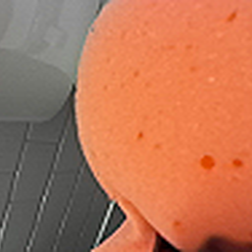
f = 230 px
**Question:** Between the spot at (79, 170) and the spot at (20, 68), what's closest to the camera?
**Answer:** the spot at (20, 68)

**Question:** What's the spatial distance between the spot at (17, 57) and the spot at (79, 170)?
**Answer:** approximately 16 inches

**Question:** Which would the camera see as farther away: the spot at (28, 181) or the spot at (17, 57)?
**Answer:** the spot at (28, 181)

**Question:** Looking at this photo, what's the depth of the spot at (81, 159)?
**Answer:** approximately 24 inches

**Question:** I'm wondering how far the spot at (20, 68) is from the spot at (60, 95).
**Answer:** approximately 2 inches

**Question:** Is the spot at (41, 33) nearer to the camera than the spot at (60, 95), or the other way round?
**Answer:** the spot at (41, 33)

